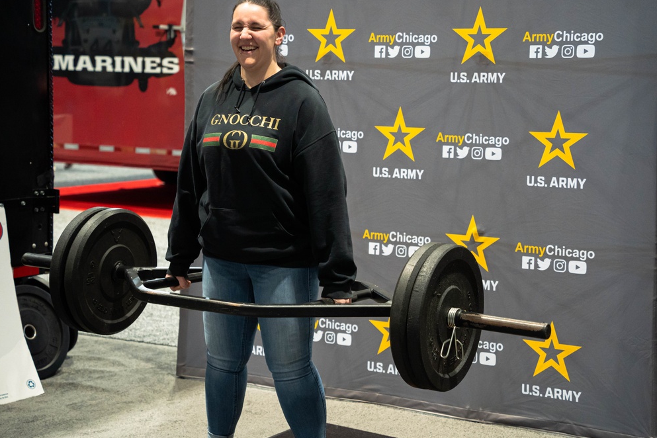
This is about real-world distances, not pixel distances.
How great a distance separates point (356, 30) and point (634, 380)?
1882 mm

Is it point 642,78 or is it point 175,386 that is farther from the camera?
point 175,386

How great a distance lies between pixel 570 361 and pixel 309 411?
132 centimetres

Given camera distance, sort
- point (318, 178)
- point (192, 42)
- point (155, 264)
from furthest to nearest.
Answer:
point (192, 42) → point (155, 264) → point (318, 178)

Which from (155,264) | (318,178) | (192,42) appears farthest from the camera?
(192,42)

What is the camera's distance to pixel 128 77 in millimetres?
8228

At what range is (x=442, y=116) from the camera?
136 inches

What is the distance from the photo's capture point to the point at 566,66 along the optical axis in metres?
3.23

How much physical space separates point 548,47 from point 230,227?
5.24 feet

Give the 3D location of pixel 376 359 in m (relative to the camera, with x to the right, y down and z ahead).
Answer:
(0.22, 0.64, 3.69)

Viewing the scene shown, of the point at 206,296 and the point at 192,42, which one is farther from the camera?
the point at 192,42

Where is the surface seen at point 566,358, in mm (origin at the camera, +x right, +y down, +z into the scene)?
(991, 579, 3351)

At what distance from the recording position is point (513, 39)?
10.8 feet

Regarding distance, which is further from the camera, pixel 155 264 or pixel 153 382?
pixel 153 382

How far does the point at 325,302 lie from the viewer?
2.35 m

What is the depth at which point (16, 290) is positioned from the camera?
3.85 meters

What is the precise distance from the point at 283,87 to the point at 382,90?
1179 mm

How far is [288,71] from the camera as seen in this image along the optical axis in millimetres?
2475

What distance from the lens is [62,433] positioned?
329 cm

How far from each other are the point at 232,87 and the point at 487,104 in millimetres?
1288

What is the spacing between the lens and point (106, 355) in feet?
14.2

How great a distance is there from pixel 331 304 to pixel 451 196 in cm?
131

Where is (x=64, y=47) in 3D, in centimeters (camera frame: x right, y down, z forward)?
(-277, -179, 845)
